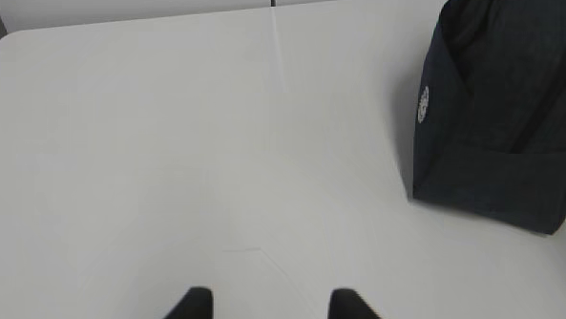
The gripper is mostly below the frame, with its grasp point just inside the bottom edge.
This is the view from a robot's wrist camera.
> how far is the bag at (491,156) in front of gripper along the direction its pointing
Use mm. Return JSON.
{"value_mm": 270}
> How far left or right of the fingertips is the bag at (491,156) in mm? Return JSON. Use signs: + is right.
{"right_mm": 185}
